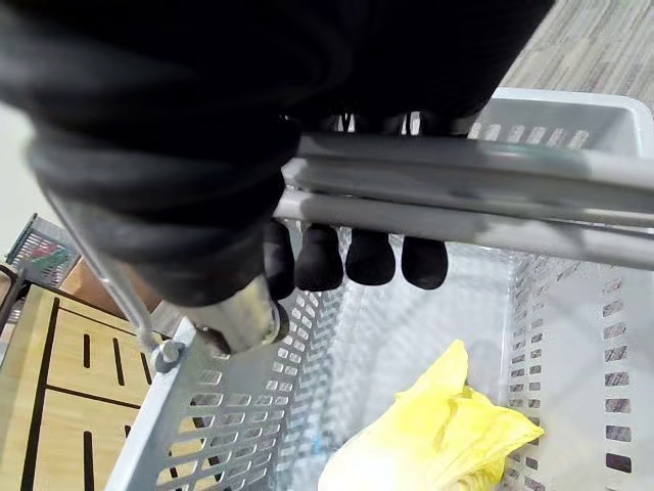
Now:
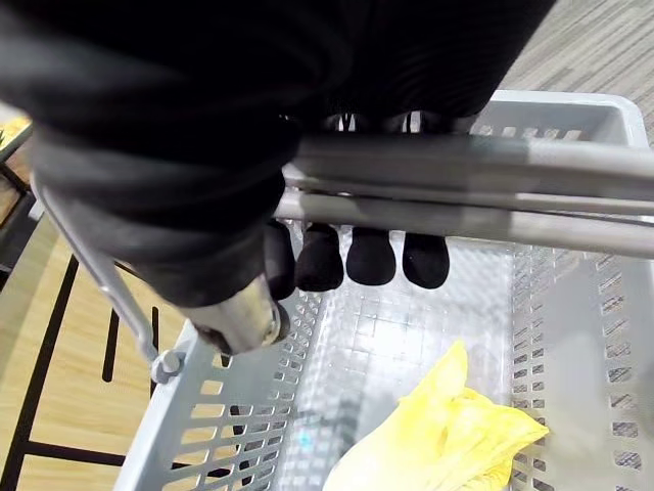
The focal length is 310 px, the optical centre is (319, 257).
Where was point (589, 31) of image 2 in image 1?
hidden
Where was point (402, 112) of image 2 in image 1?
on the gripper
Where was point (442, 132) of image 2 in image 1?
on the gripper
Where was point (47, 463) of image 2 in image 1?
out of view
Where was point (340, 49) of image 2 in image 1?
on the gripper
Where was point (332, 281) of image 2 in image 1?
on the gripper
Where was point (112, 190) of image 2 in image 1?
on the gripper
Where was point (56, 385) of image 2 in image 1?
out of view
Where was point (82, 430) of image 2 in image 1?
out of view
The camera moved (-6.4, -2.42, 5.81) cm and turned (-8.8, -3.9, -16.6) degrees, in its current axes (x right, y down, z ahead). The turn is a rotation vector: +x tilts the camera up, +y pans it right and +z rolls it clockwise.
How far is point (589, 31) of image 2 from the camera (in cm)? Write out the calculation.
Match in image 1: hidden, so can't triangulate
Depth ≈ 79.6 cm
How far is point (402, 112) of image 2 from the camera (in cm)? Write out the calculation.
Match in image 1: it moves with the camera, so can't triangulate
Depth ≈ 8.1 cm
